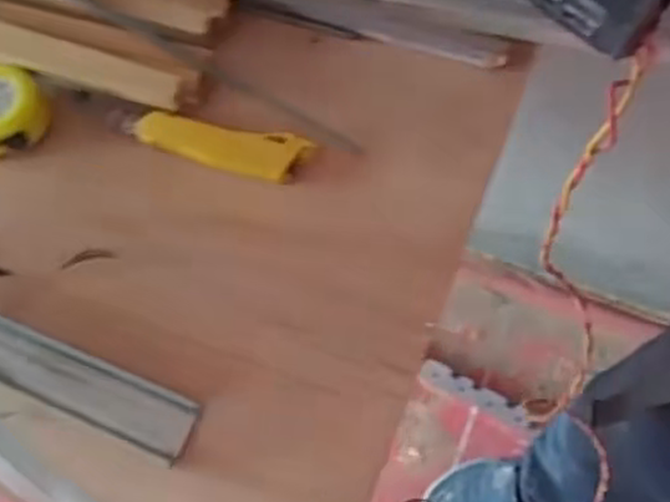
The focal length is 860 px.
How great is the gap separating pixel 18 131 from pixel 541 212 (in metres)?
0.919

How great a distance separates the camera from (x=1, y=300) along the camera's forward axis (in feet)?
2.269

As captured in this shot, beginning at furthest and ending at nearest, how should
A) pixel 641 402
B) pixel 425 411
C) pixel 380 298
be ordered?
pixel 425 411 → pixel 380 298 → pixel 641 402

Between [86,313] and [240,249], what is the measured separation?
0.433 ft

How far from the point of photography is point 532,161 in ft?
4.399

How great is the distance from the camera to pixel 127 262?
2.300ft

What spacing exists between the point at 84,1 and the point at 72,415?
359 mm

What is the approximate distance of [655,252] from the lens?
1.341 metres

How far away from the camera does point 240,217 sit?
0.706m

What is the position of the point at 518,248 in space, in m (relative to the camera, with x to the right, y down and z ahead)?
(0.318, -0.004, 1.506)

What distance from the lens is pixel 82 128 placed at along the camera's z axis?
0.732m

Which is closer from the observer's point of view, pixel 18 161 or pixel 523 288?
pixel 18 161

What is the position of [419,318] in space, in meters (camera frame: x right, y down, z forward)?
(0.065, 0.052, 0.666)

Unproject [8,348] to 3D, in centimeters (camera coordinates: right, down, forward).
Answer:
(-25.8, 7.7, 67.6)

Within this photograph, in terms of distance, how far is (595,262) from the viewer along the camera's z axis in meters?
1.415

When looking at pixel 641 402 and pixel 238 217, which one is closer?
pixel 641 402

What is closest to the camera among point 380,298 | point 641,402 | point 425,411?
point 641,402

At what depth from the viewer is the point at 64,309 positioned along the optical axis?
684 millimetres

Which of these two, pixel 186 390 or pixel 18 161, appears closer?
pixel 186 390

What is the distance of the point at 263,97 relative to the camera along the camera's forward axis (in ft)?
2.336

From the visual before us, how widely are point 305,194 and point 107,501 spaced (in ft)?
0.921

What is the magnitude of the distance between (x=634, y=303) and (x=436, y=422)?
408 millimetres

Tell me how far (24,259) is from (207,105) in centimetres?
19.7
